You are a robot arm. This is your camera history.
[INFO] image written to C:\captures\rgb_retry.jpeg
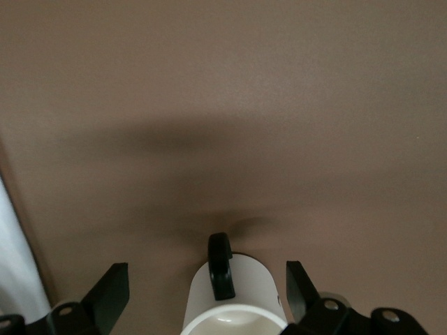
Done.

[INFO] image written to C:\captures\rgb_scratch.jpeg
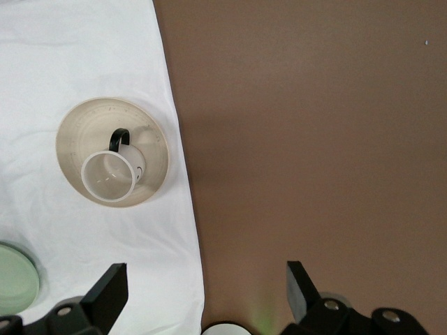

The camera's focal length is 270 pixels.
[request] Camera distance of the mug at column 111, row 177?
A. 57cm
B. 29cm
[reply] A.
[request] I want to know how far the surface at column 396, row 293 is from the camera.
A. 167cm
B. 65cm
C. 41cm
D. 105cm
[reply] B.
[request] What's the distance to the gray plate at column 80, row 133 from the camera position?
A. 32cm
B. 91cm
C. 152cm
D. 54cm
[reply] D.
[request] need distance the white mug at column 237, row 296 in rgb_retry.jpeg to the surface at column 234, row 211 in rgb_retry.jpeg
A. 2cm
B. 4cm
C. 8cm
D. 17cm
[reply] C.
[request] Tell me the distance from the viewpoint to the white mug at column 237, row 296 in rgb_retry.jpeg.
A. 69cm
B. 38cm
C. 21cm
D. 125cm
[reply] C.
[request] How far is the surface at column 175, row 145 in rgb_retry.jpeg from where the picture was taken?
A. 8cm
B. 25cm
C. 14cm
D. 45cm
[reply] B.
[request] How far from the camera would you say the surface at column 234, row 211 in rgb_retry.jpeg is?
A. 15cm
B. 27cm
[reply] B.
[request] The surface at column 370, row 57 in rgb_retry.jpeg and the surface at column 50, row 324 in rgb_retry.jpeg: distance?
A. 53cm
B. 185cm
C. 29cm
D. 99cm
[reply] C.
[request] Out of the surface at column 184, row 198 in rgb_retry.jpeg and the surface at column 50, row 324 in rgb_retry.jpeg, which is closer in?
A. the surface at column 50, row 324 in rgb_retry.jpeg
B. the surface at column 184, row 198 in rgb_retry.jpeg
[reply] A.
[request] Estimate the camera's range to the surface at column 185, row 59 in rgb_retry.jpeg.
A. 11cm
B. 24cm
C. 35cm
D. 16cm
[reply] B.
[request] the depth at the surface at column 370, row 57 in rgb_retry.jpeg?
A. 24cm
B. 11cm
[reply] A.
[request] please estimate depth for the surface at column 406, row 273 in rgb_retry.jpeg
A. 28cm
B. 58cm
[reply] A.
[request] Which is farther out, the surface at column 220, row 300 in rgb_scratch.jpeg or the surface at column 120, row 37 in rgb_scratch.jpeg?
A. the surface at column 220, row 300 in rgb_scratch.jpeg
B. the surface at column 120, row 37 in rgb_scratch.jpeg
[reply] A.
